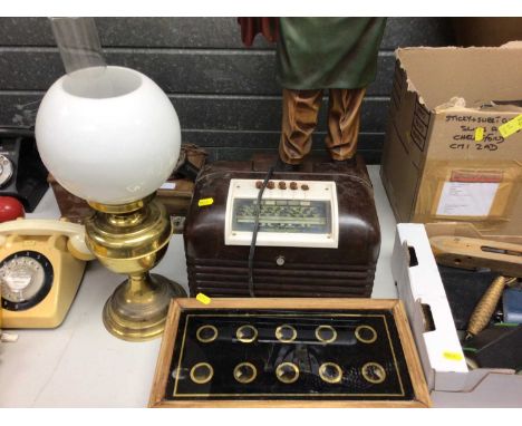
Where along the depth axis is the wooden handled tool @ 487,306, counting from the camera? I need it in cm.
Roughly 124.8 cm
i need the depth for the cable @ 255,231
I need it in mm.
Roughly 1188 mm
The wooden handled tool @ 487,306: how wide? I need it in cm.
Roughly 3.0 cm
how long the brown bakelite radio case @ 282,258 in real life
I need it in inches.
Roughly 12.6 in
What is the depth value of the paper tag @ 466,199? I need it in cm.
Roughly 138.5 cm
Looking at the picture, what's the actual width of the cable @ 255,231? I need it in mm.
Roughly 9 mm
